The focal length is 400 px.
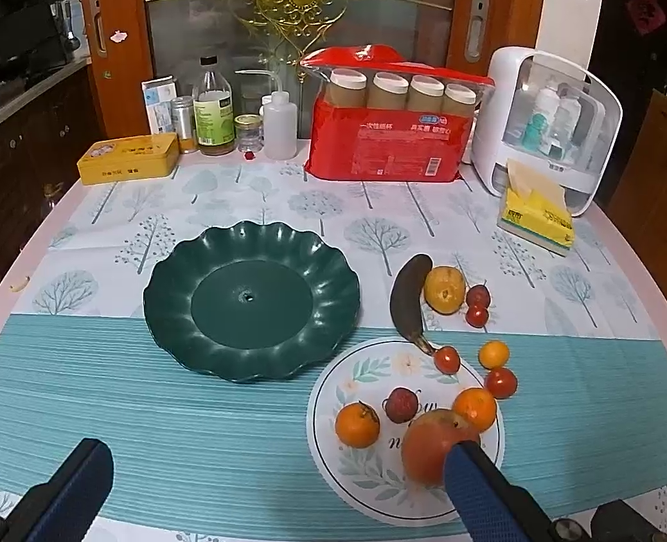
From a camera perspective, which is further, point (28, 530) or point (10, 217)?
point (10, 217)

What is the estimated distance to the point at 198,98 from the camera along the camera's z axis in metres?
0.654

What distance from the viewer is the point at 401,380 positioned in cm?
39.3

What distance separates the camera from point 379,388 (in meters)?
0.384

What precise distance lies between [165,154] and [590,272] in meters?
0.767

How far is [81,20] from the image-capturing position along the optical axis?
69.13 inches

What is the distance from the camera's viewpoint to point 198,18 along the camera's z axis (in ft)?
2.100

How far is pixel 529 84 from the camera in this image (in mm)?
651

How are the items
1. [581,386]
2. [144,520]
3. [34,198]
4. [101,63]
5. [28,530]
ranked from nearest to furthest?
1. [28,530]
2. [144,520]
3. [581,386]
4. [101,63]
5. [34,198]

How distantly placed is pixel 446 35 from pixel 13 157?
158.5 centimetres

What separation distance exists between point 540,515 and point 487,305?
42.7cm

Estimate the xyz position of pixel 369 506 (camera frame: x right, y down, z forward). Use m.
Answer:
(0.036, 0.196, 0.292)

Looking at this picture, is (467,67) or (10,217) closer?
(467,67)

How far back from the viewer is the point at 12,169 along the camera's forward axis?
3.880 feet

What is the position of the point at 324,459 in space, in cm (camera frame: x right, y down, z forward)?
(-0.4, 16.4, 32.0)

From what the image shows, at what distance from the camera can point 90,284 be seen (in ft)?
1.463

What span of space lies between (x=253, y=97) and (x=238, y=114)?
45 mm

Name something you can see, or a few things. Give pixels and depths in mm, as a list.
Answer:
- scalloped dark green plastic plate (250, 299): 444 mm
